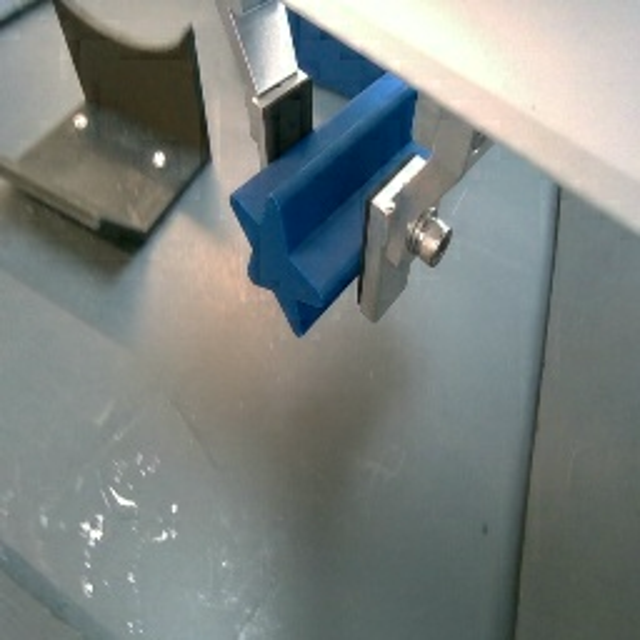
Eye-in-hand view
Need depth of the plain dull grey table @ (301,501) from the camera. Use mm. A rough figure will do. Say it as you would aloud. one hundred eighty-eight millimetres
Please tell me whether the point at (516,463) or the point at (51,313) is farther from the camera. the point at (51,313)
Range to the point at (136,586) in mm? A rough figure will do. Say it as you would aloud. one hundred sixty-eight millimetres
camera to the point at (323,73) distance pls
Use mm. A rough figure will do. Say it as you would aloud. three hundred forty-six millimetres
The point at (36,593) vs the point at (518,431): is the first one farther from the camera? no
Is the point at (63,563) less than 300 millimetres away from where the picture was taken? yes
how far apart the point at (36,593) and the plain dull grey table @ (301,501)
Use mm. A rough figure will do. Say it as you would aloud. one hundred seventeen millimetres
